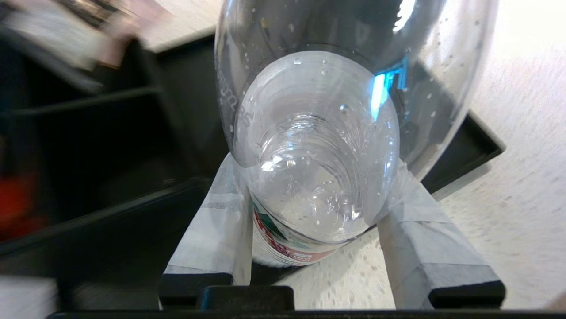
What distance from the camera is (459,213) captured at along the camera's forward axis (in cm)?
23.8

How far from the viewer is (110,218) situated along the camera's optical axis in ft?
0.53

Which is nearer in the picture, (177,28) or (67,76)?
(67,76)

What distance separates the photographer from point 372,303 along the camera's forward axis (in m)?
0.21

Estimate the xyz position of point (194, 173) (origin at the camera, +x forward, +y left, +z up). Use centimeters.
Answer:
(18.7, 5.7, -0.6)

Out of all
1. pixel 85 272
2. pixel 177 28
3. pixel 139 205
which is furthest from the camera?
pixel 177 28

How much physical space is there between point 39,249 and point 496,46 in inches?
17.52

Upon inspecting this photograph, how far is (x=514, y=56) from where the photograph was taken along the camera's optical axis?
31.6 centimetres

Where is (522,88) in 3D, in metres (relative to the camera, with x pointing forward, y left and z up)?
(0.296, -0.250, 0.079)

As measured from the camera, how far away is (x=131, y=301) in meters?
0.21

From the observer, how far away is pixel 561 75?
0.30 meters

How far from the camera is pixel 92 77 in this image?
0.22 m

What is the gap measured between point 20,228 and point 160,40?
24.6 centimetres

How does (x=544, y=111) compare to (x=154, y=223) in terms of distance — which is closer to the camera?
(x=154, y=223)

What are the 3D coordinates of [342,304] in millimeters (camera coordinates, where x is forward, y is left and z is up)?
(210, -44, -103)

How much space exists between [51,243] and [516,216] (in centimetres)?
32.8

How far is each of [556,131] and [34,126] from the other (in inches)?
17.01

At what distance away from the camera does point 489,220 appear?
0.24 m

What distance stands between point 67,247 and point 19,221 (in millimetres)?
30

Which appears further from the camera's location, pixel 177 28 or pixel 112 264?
pixel 177 28

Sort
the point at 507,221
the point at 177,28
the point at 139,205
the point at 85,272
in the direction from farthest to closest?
the point at 177,28 → the point at 507,221 → the point at 85,272 → the point at 139,205

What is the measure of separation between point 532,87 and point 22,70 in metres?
0.46

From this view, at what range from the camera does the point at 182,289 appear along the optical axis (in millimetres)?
73
